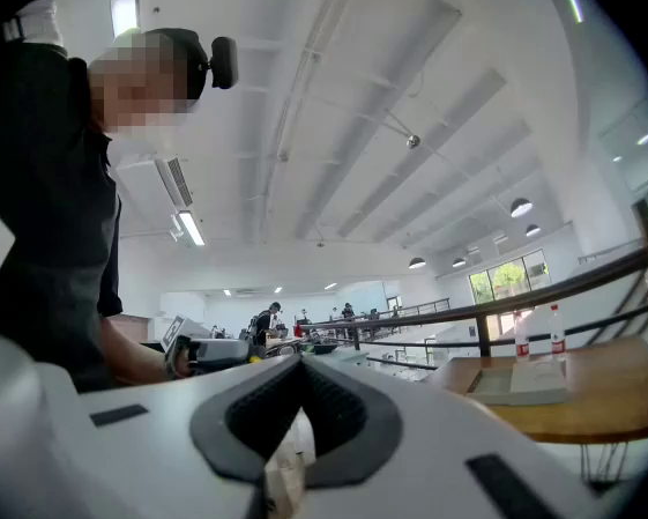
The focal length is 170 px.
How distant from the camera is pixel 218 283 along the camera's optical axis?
12.968 ft

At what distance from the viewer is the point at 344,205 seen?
4355 mm

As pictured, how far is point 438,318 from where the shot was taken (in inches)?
40.94

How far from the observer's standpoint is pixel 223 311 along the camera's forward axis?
4.523m

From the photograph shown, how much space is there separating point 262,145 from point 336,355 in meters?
2.833

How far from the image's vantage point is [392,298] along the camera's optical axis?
230.80 inches

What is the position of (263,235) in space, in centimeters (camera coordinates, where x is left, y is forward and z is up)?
(153.3, 431.5, 63.9)

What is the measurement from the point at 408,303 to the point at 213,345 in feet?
20.930

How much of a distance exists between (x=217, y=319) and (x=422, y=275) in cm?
707.1

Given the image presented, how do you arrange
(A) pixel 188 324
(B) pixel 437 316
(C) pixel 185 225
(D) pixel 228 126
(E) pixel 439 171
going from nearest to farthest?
(A) pixel 188 324 < (B) pixel 437 316 < (D) pixel 228 126 < (C) pixel 185 225 < (E) pixel 439 171

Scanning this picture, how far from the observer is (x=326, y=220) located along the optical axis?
4.764 metres

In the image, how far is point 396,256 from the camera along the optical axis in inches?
237.13

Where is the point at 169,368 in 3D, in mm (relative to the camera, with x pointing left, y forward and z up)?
(226, 171, -158)

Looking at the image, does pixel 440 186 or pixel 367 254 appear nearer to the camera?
pixel 440 186

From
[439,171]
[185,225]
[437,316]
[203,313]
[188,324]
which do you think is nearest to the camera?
[188,324]

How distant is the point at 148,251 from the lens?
313.9cm

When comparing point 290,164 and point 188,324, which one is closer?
point 188,324

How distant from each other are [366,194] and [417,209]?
1.704 m

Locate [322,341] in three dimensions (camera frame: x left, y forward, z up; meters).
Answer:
(0.003, 1.767, -0.884)

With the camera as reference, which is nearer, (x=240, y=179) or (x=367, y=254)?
(x=240, y=179)

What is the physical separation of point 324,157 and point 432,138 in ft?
7.036

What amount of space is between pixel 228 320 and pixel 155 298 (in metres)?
2.100

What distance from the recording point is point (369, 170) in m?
3.414
